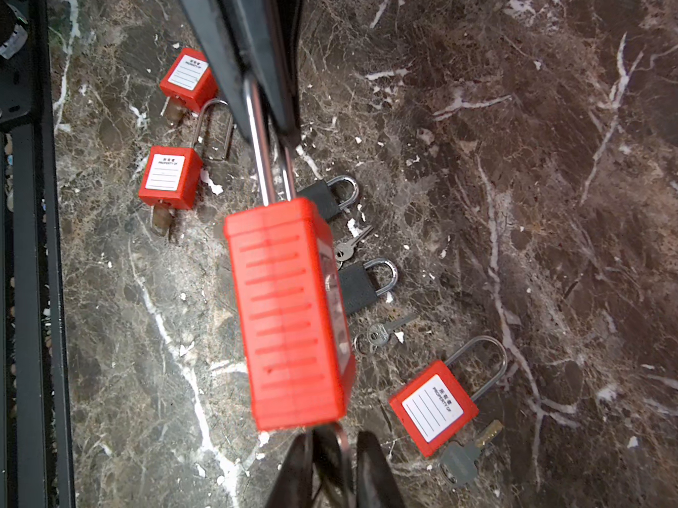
In end-effector terms, how much left/right and up/down until the tool tip points at the red plastic padlock at (288,311) in cm? Use a full sentence. Answer: You point straight at the red plastic padlock at (288,311) after moving 0.8cm to the left and 4.4cm up.
Report the depth value at the red plastic padlock at (288,311). Use cm. Use a full sentence. Answer: In this image, the depth of the red plastic padlock at (288,311) is roughly 7.4cm.
